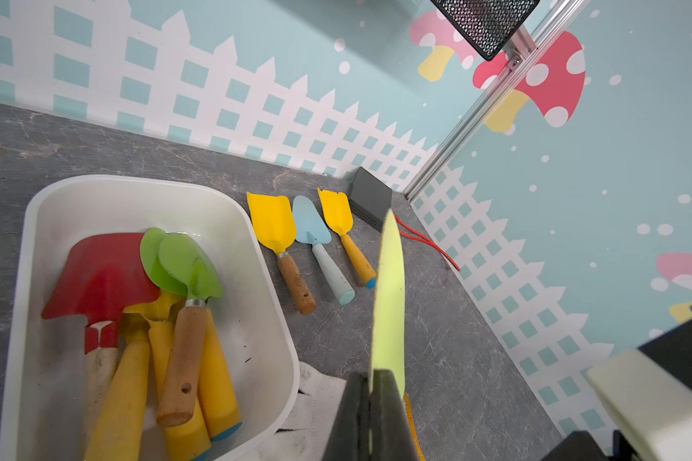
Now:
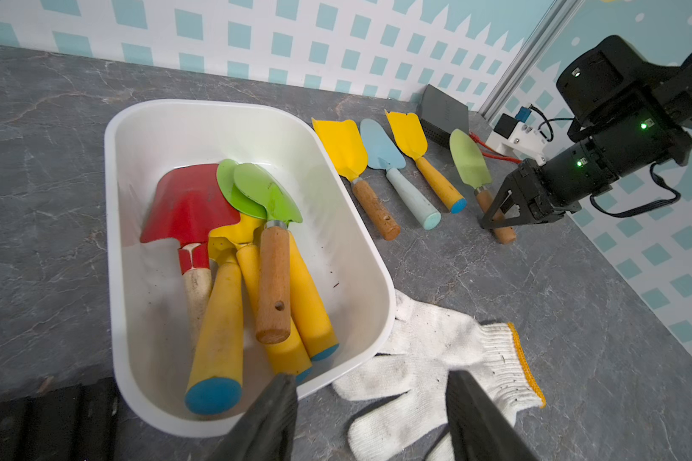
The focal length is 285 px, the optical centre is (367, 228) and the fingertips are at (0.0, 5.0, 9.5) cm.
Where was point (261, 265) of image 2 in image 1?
[173, 345]
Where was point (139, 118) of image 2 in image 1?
[67, 192]
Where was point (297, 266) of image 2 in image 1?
[210, 344]
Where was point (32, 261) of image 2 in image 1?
out of view
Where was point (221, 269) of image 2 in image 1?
[130, 347]
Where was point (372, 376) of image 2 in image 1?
[272, 453]
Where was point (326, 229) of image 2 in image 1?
[244, 303]
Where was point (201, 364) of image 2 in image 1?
[96, 454]
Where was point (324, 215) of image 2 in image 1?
[244, 288]
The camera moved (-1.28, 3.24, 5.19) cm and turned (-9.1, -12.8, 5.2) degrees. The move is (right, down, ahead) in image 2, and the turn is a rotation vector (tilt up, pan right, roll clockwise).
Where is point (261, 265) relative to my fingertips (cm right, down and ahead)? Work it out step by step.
Same point in image 1: (173, 345)
Lens distortion: small, but non-square pixels can throw off triangulation
Depth by eye ≈ 20.8 cm
Right of the camera ≈ -7.8 cm
Down from the camera ≈ 2.5 cm
Offset = (right, down, depth) - fingertips = (-7.8, 2.5, 20.8) - (0.0, 5.0, 9.5) = (-7.8, -2.5, 11.3) cm
Between the fingers? no
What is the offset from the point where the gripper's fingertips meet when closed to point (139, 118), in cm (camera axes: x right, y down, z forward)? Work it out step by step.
Same point in image 1: (67, 192)
Lens distortion: small, but non-square pixels can throw off triangulation
Depth by eye ≈ 22.3 cm
Right of the camera ≈ -17.9 cm
Down from the camera ≈ -8.1 cm
Offset = (right, down, depth) - fingertips = (-17.9, -8.1, 22.3) - (0.0, 5.0, 9.5) = (-17.9, -13.1, 12.8) cm
Between the fingers? no
